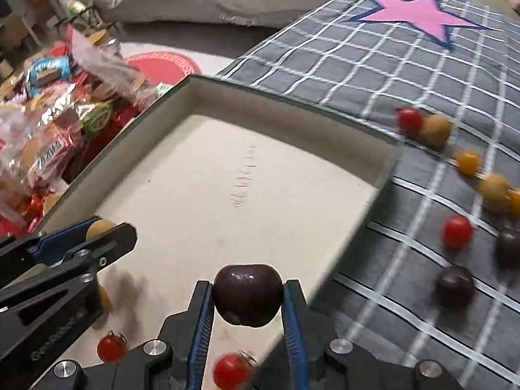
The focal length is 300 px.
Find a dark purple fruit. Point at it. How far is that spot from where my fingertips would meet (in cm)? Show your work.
Where the fingertips would meet: at (248, 298), depth ≈ 12.9 cm
Dark purple fruit: at (246, 292), depth ≈ 11.2 cm
Ahead = object depth − fingertip depth = 11.2 − 12.9 = -1.7 cm
Right of the fingertips ≈ -0.1 cm
Down from the fingertips ≈ -0.7 cm
Total distance = √(ahead² + right² + down²) = √((-1.7)² + (-0.1)² + (-0.7)²) = 1.8 cm
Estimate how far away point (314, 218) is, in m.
0.199
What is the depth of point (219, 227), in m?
0.212
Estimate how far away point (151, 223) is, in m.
0.228
